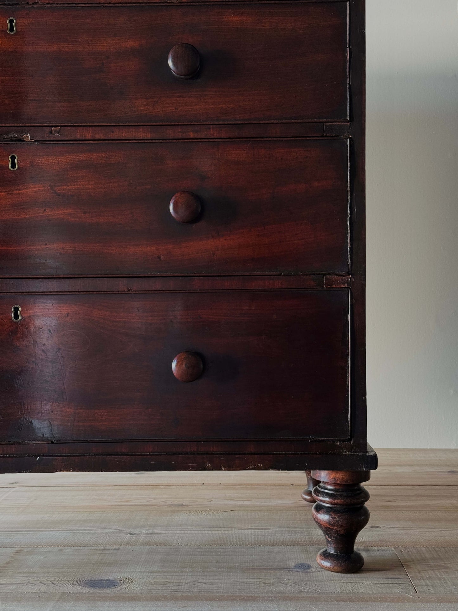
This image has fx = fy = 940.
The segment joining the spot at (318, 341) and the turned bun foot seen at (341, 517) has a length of 0.27 metres.
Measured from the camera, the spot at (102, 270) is 1.45 metres away.
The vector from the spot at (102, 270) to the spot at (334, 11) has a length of 0.53 metres.
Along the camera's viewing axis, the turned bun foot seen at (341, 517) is 1.44 metres out.
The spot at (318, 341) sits 1.45 metres from the camera.
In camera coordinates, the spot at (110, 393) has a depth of 1.45 metres.
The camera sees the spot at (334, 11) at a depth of 1.44 metres.
